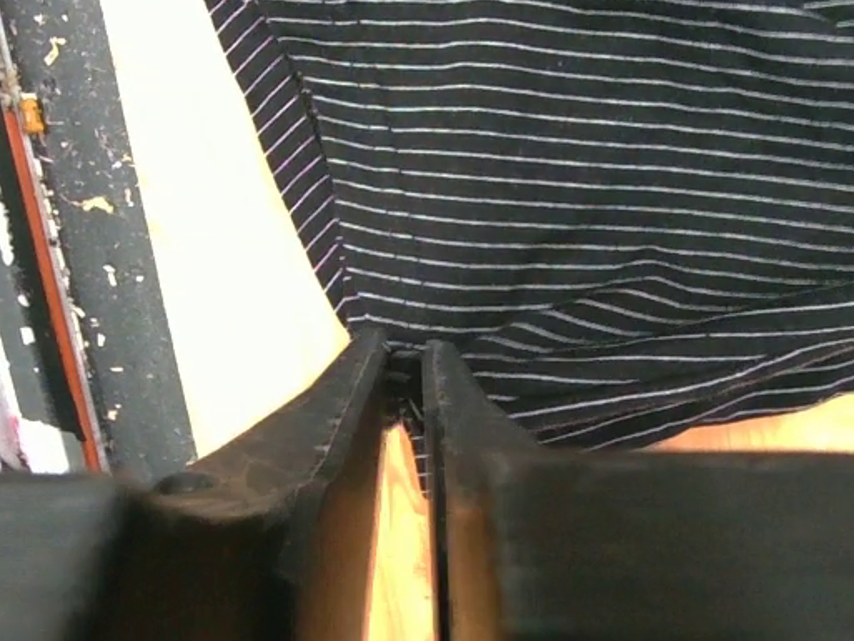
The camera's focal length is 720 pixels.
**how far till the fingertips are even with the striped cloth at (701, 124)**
53 millimetres

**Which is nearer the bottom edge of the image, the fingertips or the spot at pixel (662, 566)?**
the spot at pixel (662, 566)

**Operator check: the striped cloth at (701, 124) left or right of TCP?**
right

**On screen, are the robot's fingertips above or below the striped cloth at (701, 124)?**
below

